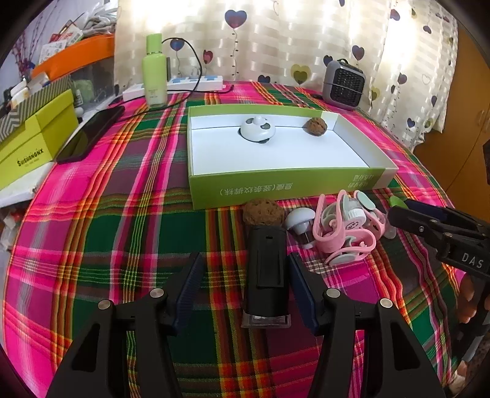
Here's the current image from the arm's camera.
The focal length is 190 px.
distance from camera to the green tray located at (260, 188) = 6 inches
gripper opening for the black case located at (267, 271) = 1 inch
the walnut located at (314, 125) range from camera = 10 inches
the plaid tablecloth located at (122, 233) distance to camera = 5 inches
